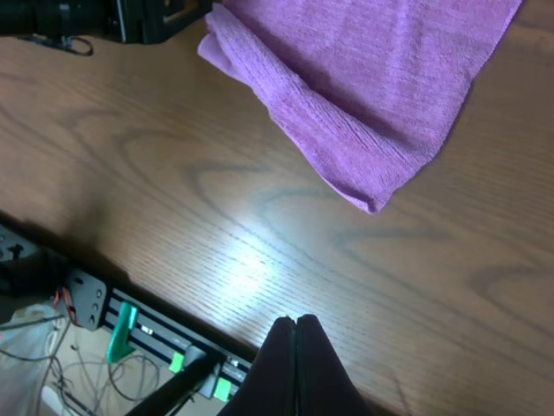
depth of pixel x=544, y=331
33.1 centimeters
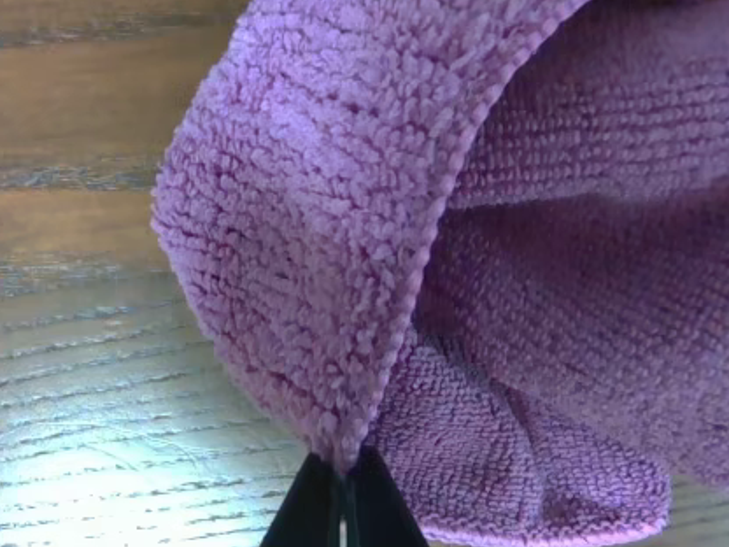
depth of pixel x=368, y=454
8.5 centimeters
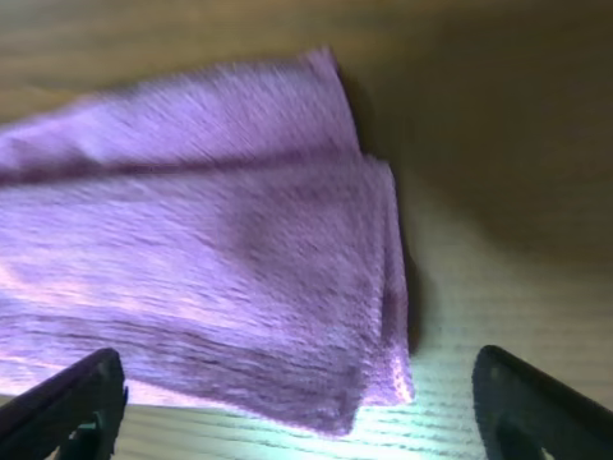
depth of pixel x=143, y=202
15.3 centimeters
